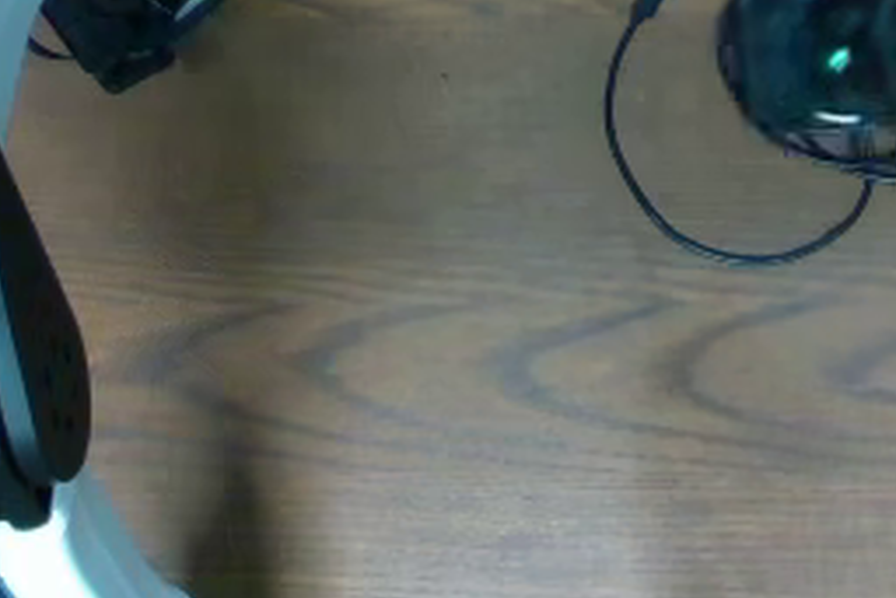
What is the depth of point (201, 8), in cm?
82.4
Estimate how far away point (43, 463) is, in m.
0.495
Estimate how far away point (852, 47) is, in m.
0.674
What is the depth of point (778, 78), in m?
0.715
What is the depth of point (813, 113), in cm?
72.4
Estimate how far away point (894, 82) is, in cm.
63.7
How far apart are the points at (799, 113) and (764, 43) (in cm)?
3.7
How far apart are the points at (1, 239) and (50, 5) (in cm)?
36.7
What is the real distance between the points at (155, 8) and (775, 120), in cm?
31.9
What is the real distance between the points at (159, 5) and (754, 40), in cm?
30.6
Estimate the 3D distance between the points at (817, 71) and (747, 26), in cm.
3.7
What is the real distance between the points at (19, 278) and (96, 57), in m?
0.336
